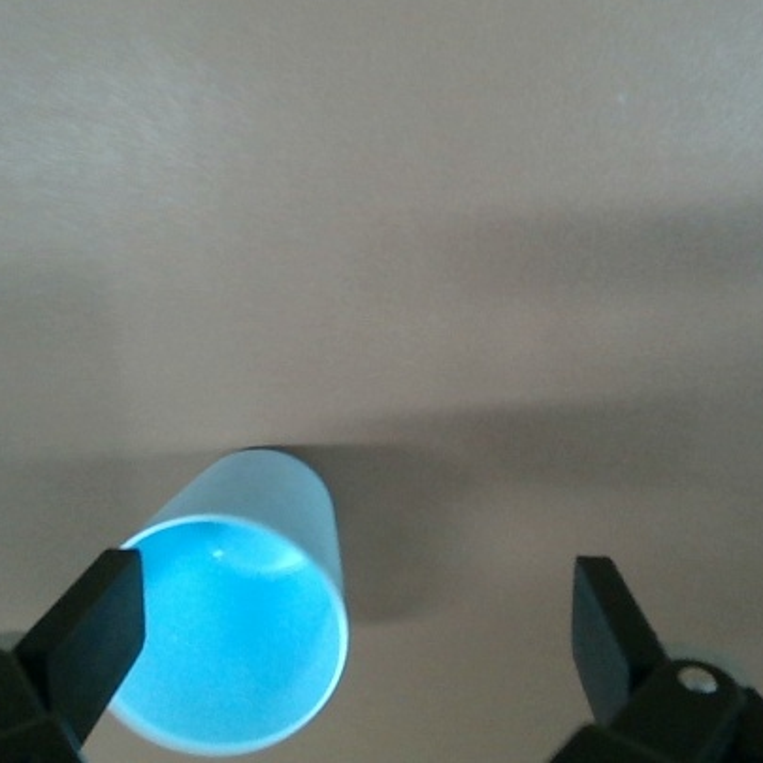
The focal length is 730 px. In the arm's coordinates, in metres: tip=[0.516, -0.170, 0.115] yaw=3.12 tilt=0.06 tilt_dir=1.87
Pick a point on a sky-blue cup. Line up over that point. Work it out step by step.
Sky-blue cup: at (245, 641)
Going straight down, the gripper lands at: (373, 430)
Offset right in the image ≈ -0.046 m
Offset up in the image ≈ -0.066 m
Image right, in the arm's axes = (cos(yaw), sin(yaw)) = (cos(3.12), sin(3.12)) = (-1.000, 0.022)
Image up, in the arm's axes = (-sin(yaw), cos(yaw)) = (-0.022, -1.000)
Move = offset right × image right + offset up × image up = -0.046 × (-1.000, 0.022) + (-0.066) × (-0.022, -1.000) = (0.047, 0.065) m
Goal = tip + move = (0.516, -0.170) + (0.047, 0.065) = (0.563, -0.105) m
Length of the move = √(0.047² + 0.065²) = 0.080 m
Lined up before the move (within 0.02 m)? 0.080 ≥ 0.02, so no
